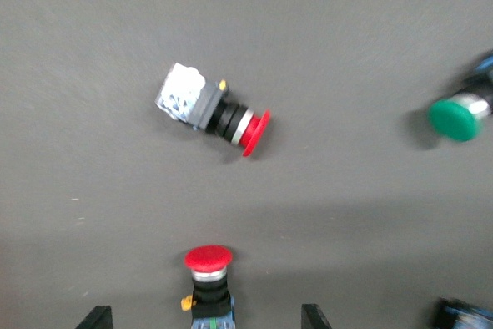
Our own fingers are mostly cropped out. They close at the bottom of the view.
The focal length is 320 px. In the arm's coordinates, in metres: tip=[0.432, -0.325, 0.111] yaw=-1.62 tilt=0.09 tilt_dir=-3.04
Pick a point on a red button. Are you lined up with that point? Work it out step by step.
Red button: pixel (209, 288)
Where the gripper would land: (213, 264)
Error right in the image ≈ -0.004 m
Error up in the image ≈ -0.021 m
Image right, in the arm's axes = (cos(yaw), sin(yaw)) = (cos(-1.62), sin(-1.62)) = (-0.049, -0.999)
Image up, in the arm's axes = (-sin(yaw), cos(yaw)) = (0.999, -0.049)
Move = error right × image right + error up × image up = -0.004 × (-0.049, -0.999) + (-0.021) × (0.999, -0.049) = (-0.021, 0.005) m
Target = tip + move = (0.432, -0.325) + (-0.021, 0.005) = (0.411, -0.320) m
Length of the move = √((-0.021)² + 0.005²) = 0.022 m
Lined up (within 0.02 m)? 0.022 ≥ 0.02, so no
